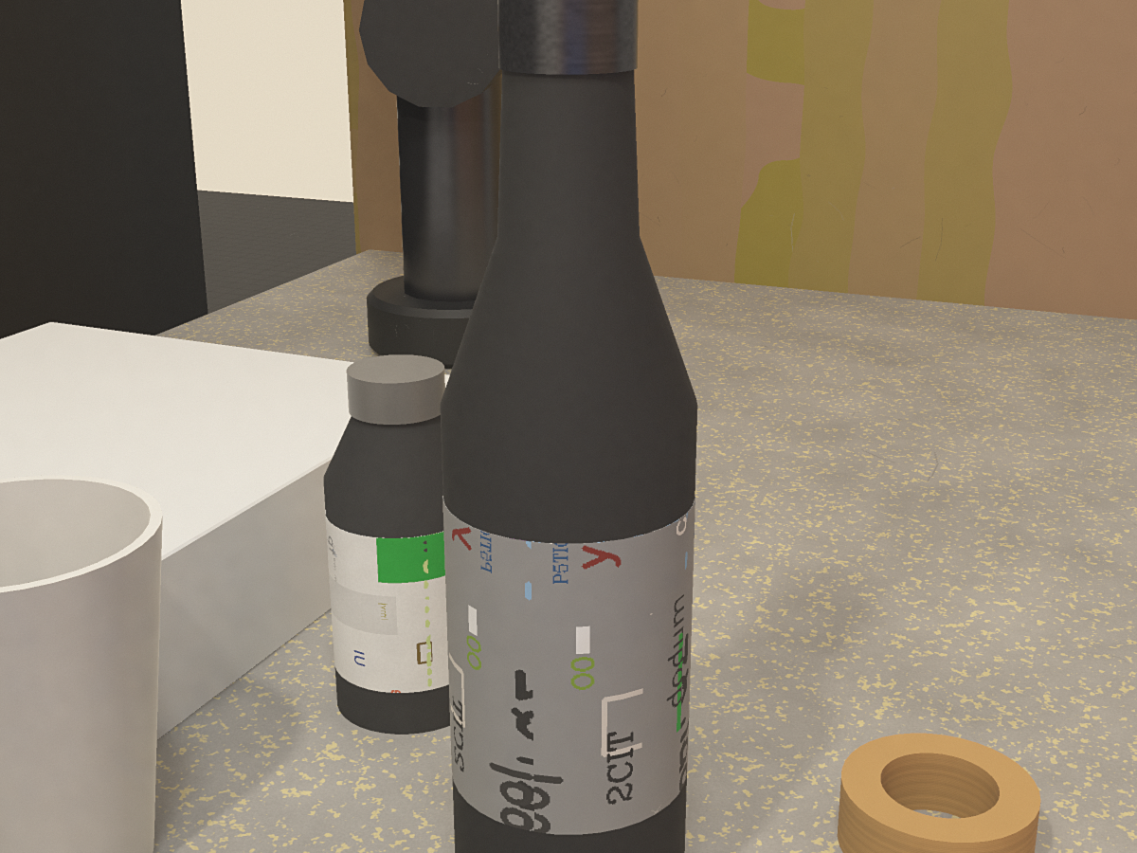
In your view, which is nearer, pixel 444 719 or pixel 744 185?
pixel 444 719

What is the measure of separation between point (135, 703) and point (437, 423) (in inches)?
4.92

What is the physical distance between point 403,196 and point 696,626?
39.5 cm

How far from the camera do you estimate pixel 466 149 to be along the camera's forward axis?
31.98 inches

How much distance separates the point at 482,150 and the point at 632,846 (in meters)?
0.538

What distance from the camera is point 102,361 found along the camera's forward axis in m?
0.644

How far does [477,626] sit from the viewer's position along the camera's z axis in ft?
1.097

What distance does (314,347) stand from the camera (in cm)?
87.6

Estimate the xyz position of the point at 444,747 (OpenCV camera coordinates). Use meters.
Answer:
(-0.039, 0.100, 0.453)

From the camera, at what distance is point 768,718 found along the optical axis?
46.9cm

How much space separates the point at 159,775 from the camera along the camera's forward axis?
1.439 ft

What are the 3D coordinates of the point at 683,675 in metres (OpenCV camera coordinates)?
(0.028, 0.060, 0.349)

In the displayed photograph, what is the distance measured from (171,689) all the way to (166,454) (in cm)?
10.6

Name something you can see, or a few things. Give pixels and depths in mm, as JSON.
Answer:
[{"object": "bottle", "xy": [389, 549], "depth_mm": 439}]

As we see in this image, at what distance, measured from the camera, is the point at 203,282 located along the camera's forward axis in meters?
1.226

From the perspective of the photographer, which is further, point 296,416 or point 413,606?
point 296,416

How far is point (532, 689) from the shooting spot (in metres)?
0.331
